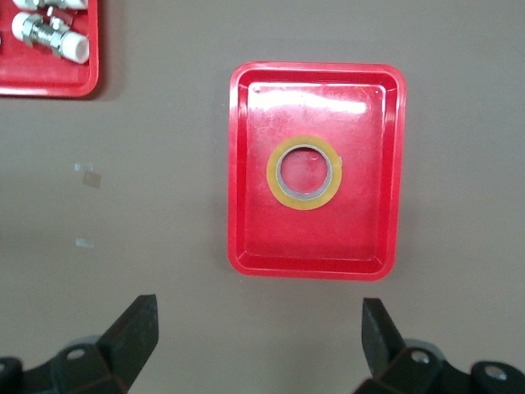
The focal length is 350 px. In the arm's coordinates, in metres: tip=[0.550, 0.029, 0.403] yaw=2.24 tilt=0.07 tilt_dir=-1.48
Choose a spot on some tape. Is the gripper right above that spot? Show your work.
Tape: at (293, 199)
Going straight down, the gripper lands at: (291, 197)
Gap right in the image ≈ 0.003 m
Gap up in the image ≈ -0.003 m
Image right, in the arm's axes = (cos(yaw), sin(yaw)) = (cos(2.24), sin(2.24)) = (-0.620, 0.784)
Image up, in the arm's axes = (-sin(yaw), cos(yaw)) = (-0.784, -0.620)
Move = gap right × image right + gap up × image up = 0.003 × (-0.620, 0.784) + (-0.003) × (-0.784, -0.620) = (0.000, 0.004) m
New position = tip + move = (0.550, 0.029) + (0.000, 0.004) = (0.550, 0.033) m
Distance to move = √(0.000² + 0.004²) = 0.004 m
Lined up (within 0.02 m)? 0.004 < 0.02, so yes
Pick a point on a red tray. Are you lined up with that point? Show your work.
Red tray: at (348, 105)
Going straight down, the gripper lands at: (291, 197)
Gap right in the image ≈ 0.091 m
Gap up in the image ≈ 0.142 m
Image right, in the arm's axes = (cos(yaw), sin(yaw)) = (cos(2.24), sin(2.24)) = (-0.620, 0.784)
Image up, in the arm's axes = (-sin(yaw), cos(yaw)) = (-0.784, -0.620)
Move = gap right × image right + gap up × image up = 0.091 × (-0.620, 0.784) + 0.142 × (-0.784, -0.620) = (-0.168, -0.017) m
New position = tip + move = (0.550, 0.029) + (-0.168, -0.017) = (0.382, 0.012) m
Distance to move = √((-0.168)² + (-0.017)²) = 0.169 m
Lined up (within 0.02 m)? 0.169 ≥ 0.02, so no
